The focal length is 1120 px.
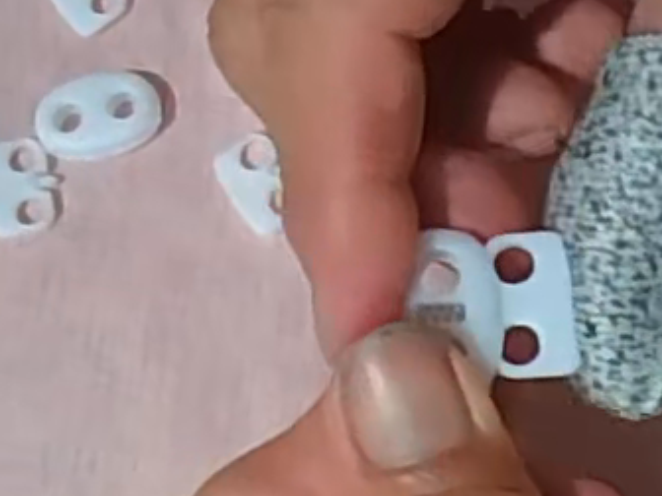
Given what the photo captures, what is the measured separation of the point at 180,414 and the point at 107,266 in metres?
0.030

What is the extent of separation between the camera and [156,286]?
20.0 centimetres

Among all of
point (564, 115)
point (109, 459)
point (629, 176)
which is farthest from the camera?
point (109, 459)

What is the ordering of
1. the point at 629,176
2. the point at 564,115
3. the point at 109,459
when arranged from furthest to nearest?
the point at 109,459, the point at 564,115, the point at 629,176

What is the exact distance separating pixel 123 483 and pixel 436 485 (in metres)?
0.082

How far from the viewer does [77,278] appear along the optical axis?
0.202m

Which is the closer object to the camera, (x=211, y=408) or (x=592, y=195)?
(x=592, y=195)

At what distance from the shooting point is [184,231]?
20.2 centimetres

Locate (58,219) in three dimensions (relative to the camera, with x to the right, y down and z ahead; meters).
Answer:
(-0.050, -0.005, 0.204)

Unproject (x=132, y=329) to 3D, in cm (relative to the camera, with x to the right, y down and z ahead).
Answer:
(-3.5, 1.4, 19.8)

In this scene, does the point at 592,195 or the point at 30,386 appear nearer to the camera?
the point at 592,195

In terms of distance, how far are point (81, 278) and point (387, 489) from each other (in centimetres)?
9.3

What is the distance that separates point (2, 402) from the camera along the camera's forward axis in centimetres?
19.6

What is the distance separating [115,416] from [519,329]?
0.085 m

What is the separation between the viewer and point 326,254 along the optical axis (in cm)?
13.0

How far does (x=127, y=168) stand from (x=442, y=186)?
0.267 ft

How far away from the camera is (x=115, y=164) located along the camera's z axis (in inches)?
8.14

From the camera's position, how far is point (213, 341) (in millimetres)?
196

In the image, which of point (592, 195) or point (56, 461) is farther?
point (56, 461)

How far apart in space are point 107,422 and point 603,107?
0.342 ft

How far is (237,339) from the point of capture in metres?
0.195

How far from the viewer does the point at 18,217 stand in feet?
0.665

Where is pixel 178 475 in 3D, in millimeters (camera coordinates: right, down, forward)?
(-26, 39, 191)
